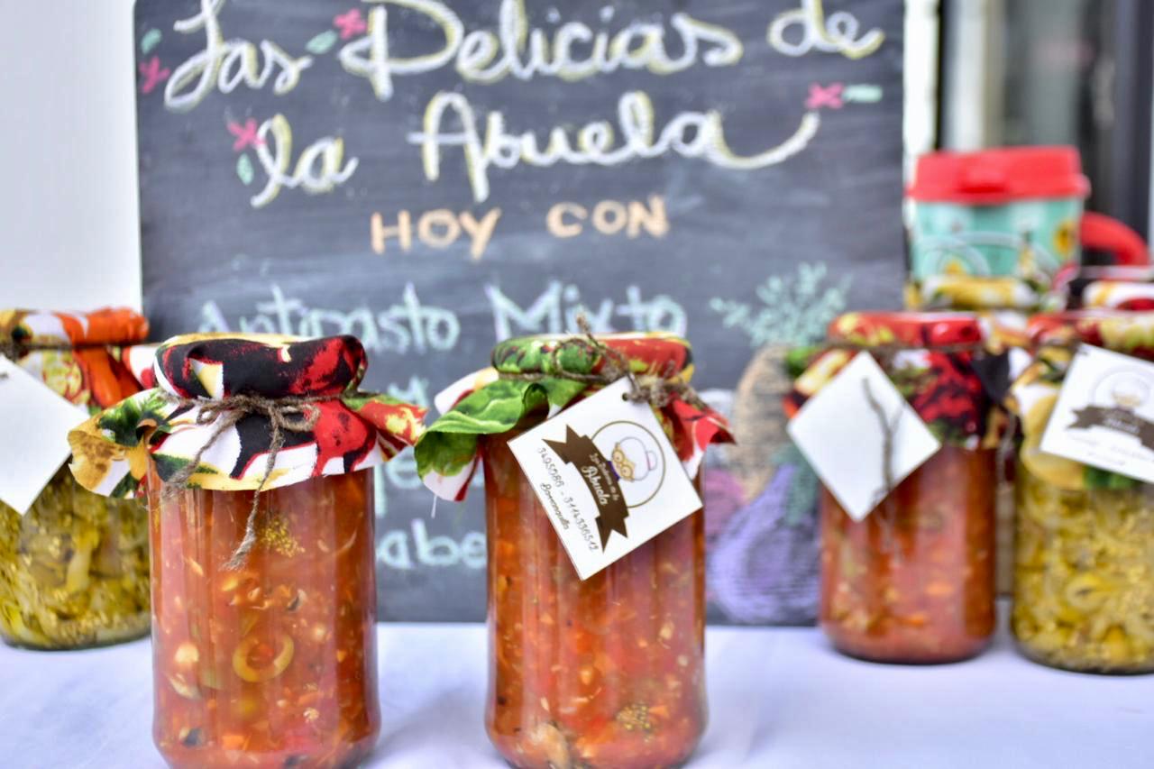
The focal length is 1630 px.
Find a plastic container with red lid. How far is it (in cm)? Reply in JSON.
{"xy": [1004, 227], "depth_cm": 78.8}
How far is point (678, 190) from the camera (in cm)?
70.3
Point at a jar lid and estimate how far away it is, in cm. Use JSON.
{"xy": [259, 365], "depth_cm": 53.0}
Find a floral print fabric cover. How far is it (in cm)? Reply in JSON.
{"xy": [251, 438], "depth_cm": 53.0}
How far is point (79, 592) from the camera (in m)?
0.662
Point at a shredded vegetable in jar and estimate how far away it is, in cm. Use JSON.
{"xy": [256, 543], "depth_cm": 53.5}
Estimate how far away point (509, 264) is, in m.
0.704
